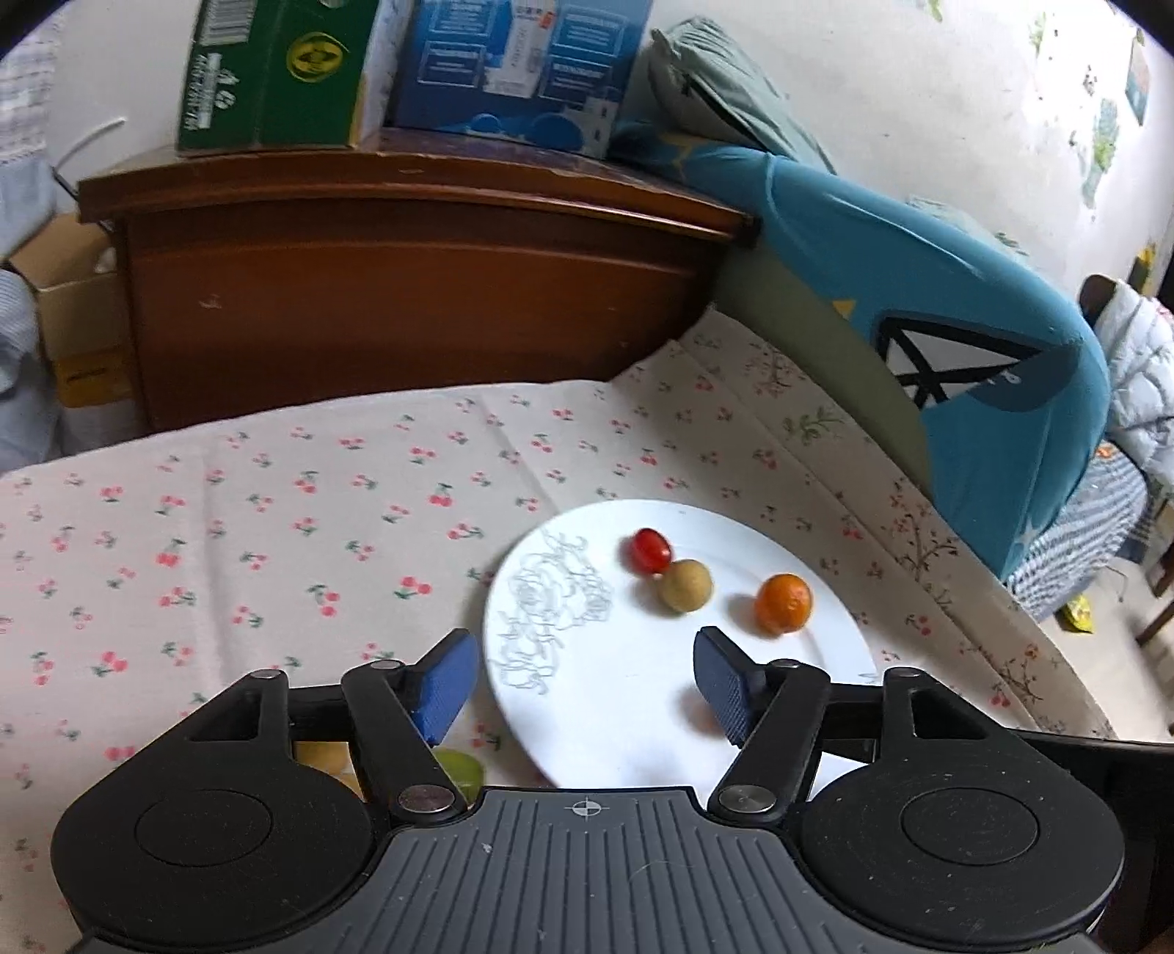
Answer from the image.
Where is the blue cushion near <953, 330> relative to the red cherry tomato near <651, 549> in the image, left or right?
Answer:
Right
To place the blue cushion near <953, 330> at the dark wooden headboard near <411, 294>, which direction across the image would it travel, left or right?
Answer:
Left
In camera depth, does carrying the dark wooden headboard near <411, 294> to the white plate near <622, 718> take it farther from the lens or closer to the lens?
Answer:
Closer
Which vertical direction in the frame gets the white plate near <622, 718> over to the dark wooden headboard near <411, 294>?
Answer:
Up
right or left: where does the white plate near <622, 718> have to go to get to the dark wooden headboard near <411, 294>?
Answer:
Left
